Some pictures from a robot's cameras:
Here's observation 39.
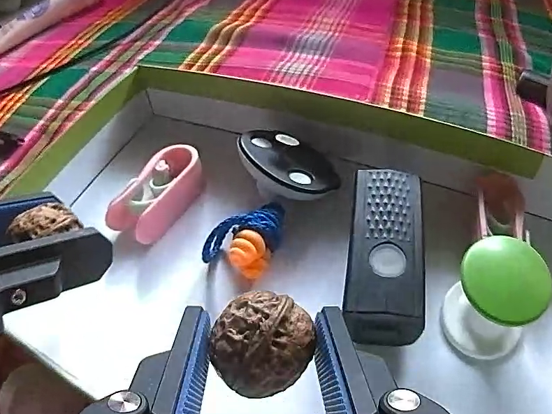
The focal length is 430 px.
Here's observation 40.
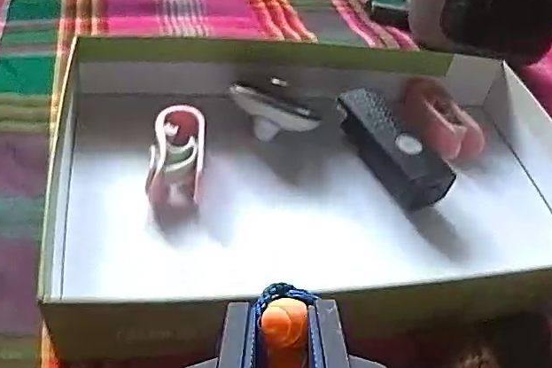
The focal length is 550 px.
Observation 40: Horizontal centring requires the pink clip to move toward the left.
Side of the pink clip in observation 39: left.
